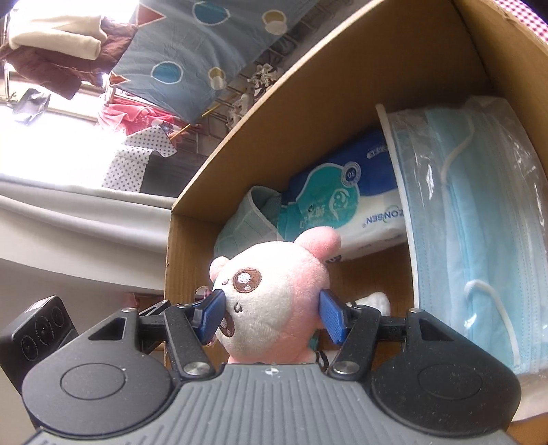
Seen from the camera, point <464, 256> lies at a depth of 11 cm.
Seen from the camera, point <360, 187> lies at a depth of 18 cm.
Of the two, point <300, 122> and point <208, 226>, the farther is point <208, 226>.
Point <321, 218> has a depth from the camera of 20 cm.
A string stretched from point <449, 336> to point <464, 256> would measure 7 cm.
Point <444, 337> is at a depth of 6 cm.
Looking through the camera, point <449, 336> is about 6 cm away.
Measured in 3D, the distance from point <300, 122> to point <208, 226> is 21 cm.
